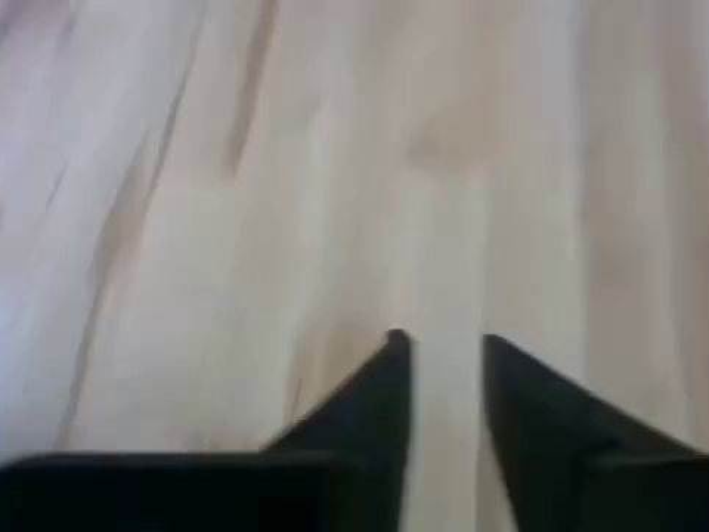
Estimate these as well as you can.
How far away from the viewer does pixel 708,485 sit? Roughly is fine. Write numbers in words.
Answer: Three centimetres.
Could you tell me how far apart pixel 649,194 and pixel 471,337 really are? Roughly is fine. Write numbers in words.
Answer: Twelve centimetres.
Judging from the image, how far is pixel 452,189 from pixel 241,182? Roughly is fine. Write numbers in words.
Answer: Eleven centimetres.
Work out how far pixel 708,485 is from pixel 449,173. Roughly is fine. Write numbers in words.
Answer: Twenty-two centimetres.
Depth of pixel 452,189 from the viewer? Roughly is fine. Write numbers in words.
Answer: Twenty-four centimetres.
